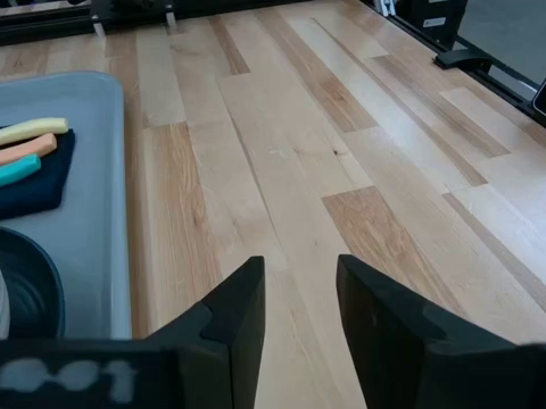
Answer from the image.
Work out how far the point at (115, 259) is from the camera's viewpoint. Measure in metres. approximately 0.225 metres
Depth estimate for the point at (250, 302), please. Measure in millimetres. approximately 74 millimetres
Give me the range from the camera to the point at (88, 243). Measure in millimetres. approximately 262 millimetres
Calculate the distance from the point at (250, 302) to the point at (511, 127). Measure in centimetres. approximately 36.8 centimetres
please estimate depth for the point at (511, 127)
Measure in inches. approximately 13.7 inches
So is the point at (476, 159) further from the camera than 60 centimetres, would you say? no
